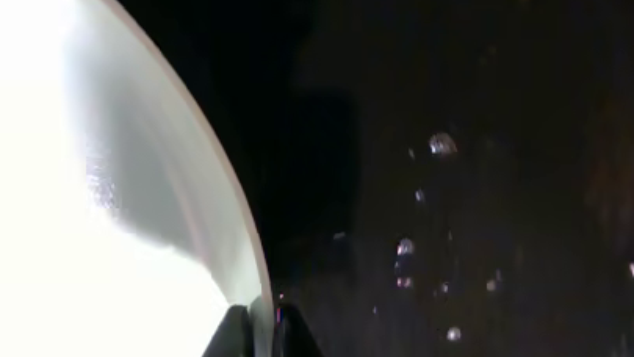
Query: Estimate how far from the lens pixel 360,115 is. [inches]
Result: roughly 3.9 inches
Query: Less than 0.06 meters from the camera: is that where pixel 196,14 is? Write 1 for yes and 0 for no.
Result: 0
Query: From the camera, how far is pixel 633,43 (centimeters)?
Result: roughly 10.3 centimeters
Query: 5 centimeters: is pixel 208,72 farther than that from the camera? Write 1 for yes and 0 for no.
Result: 1
